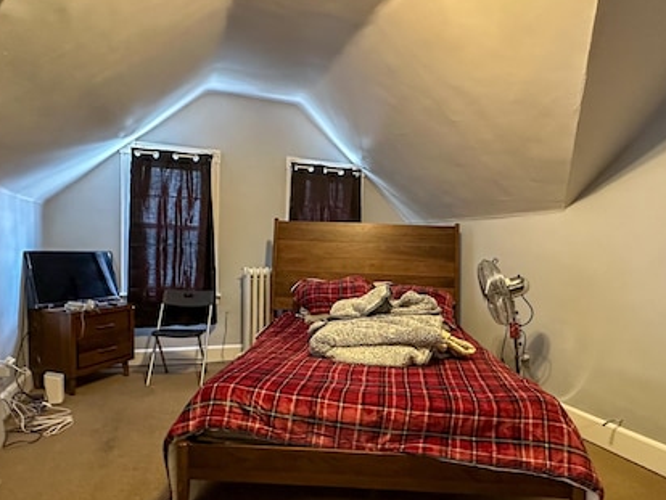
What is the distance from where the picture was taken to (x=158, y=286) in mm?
4302

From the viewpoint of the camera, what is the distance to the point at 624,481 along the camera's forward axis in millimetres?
2242

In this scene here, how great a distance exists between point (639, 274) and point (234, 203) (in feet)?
10.6

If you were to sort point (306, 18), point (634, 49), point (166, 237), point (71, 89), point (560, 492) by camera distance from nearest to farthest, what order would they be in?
point (560, 492) < point (634, 49) < point (71, 89) < point (306, 18) < point (166, 237)

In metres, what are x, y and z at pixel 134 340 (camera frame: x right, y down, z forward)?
(-1.59, 0.73, 4.03)

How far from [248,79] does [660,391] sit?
356 cm

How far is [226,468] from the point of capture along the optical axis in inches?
71.4

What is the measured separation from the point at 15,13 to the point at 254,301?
2990 millimetres

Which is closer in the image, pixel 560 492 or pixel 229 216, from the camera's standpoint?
pixel 560 492

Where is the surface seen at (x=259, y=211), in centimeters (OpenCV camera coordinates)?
(-67, -34, 467)

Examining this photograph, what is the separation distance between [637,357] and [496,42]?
66.1 inches

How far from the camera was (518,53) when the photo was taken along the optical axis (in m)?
2.37

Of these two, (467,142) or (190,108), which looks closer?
(467,142)

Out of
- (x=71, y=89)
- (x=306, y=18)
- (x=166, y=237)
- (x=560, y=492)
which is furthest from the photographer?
(x=166, y=237)

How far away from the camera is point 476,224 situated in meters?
3.92

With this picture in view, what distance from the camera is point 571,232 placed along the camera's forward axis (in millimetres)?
2965

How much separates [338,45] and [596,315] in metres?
2.31

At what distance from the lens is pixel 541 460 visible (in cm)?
172

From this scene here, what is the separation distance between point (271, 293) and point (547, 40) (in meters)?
2.73

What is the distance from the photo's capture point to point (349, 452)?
5.89 feet

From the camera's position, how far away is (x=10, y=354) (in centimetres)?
320

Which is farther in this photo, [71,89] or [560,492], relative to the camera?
[71,89]

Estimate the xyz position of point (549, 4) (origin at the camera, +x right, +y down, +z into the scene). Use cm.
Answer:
(85, -96, 208)
